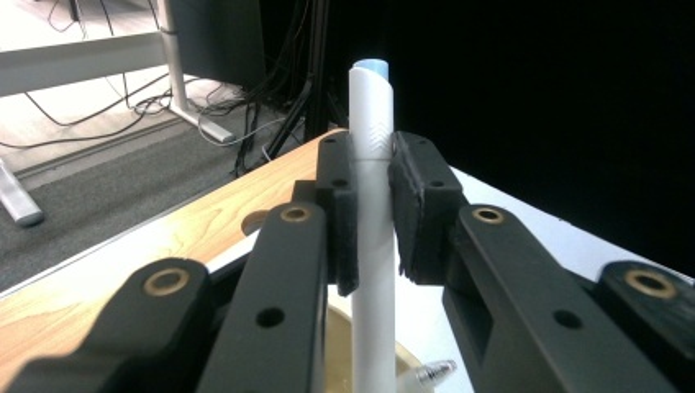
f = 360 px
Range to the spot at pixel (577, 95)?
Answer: Somewhere near 93.9 centimeters.
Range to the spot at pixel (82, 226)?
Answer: Somewhere near 113.7 centimeters.
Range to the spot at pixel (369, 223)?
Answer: Somewhere near 10.0 centimeters.
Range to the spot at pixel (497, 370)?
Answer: Somewhere near 6.2 centimeters.
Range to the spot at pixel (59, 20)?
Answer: Somewhere near 217.7 centimeters.
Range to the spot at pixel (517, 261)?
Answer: Somewhere near 6.5 centimeters.
